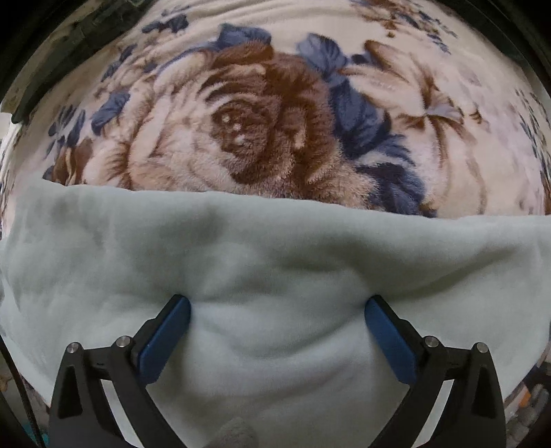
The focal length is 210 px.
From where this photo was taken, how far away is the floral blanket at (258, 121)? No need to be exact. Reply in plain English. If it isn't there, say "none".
The camera is 112mm from the floral blanket at (258, 121).
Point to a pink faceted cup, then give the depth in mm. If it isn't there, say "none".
none
